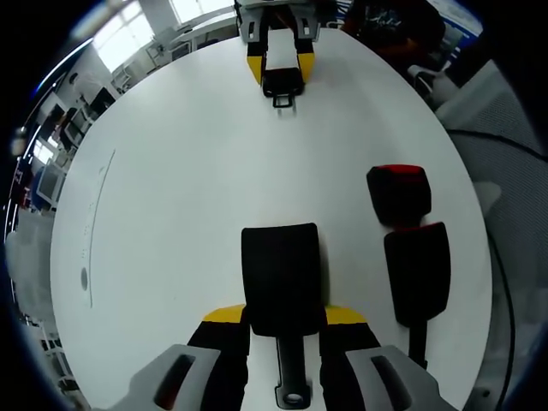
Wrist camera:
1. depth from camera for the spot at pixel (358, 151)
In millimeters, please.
157 millimeters.
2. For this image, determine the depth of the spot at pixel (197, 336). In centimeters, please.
6.4 centimeters.
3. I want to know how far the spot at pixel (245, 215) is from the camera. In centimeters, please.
15.1 centimeters.
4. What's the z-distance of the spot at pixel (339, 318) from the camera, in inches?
3.2 inches.
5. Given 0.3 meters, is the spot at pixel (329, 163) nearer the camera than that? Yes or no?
Yes.
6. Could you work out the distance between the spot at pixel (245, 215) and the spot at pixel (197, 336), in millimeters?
104 millimeters.
